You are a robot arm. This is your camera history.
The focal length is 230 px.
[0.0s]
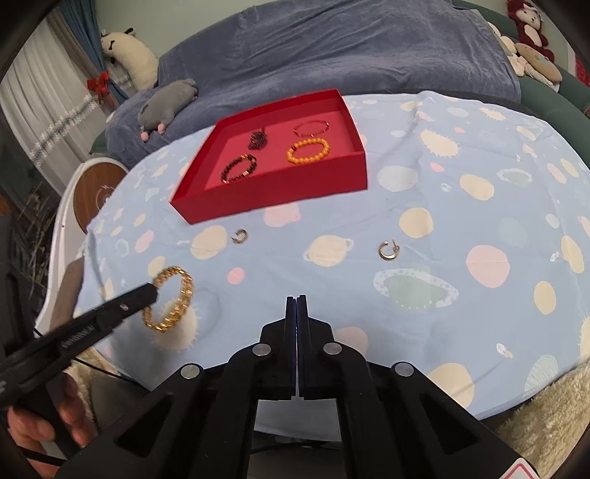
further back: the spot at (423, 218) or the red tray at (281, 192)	The red tray at (281, 192).
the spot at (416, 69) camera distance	0.626 metres.
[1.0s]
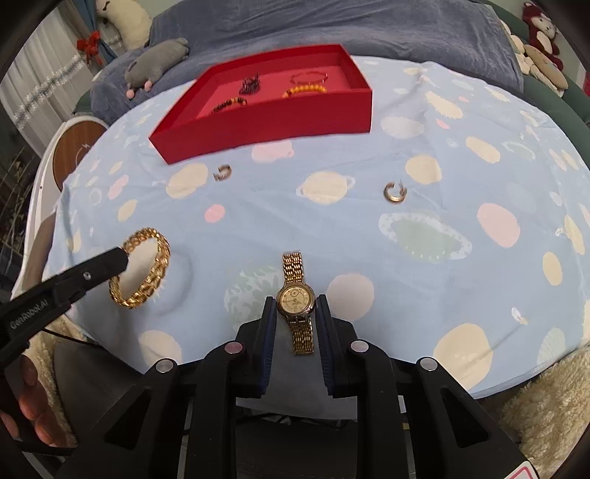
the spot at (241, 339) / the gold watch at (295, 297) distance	0.044 metres.
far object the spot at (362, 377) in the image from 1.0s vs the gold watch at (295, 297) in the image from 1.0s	The gold watch at (295, 297) in the image from 1.0s.
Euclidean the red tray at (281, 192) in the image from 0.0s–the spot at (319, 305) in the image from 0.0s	0.130 metres.
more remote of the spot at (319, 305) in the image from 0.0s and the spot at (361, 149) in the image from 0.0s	The spot at (361, 149) in the image from 0.0s.
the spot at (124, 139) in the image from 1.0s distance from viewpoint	0.347 metres.
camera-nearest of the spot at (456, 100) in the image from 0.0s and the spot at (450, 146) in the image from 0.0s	The spot at (450, 146) in the image from 0.0s.
